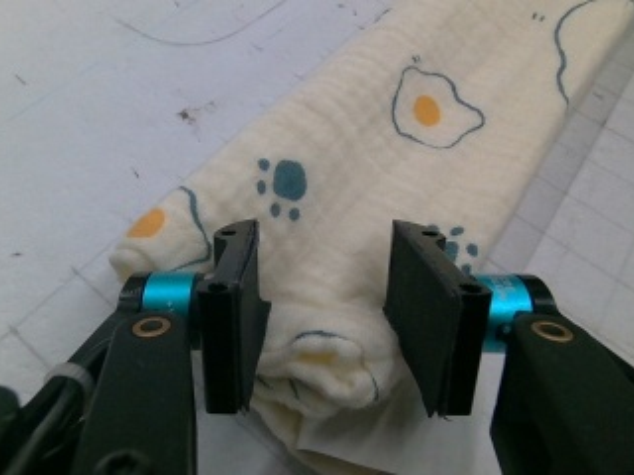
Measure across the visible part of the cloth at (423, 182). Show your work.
True size ≈ 6.1 cm
Edges: (316, 73), (489, 248)
Apparent size = √((489 − 316)² + (248 − 73)²) = 246 px
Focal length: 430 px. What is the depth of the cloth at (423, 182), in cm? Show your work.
Distance from the camera = focal length × true size ÷ apparent size = 430 × 6.1 ÷ 246 = 10.7 cm
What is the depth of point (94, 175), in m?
0.13
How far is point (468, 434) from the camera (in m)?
0.10
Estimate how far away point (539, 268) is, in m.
0.13
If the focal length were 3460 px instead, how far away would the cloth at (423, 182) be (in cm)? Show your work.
Distance from the camera = focal length × true size ÷ apparent size = 3460 × 6.1 ÷ 246 = 85.8 cm
